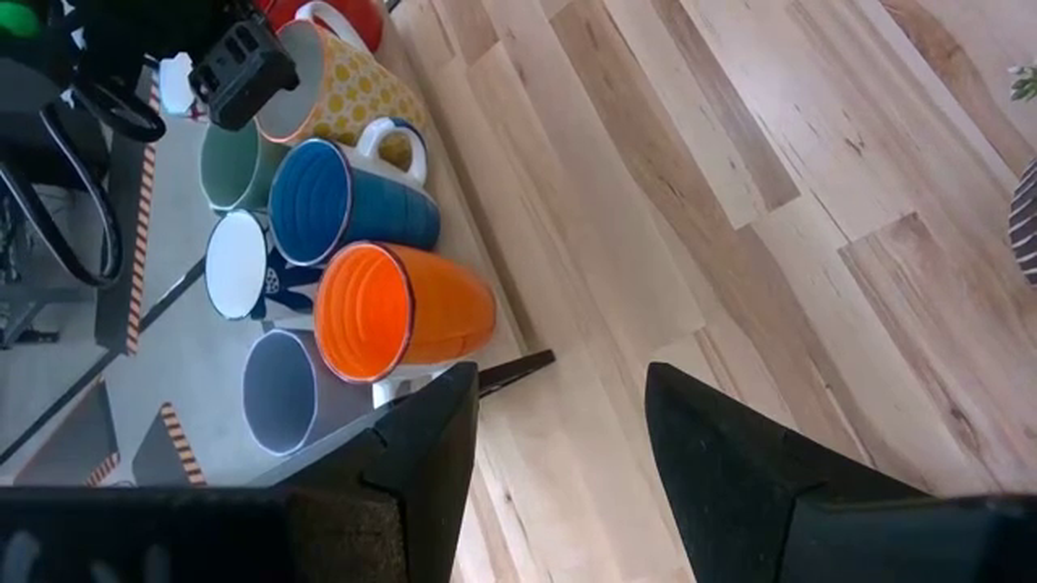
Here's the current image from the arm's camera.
Q1. Would pulling the green mug at <243, 156> toward the orange mug at <405, 310> mean dragging it to the right in the image?
A. no
B. yes
A1. B

Q2. Filling the blank in 'the green mug at <243, 156> is to the ___ of the orange mug at <405, 310>', which word makes it true, left or right?
A. left
B. right
A2. A

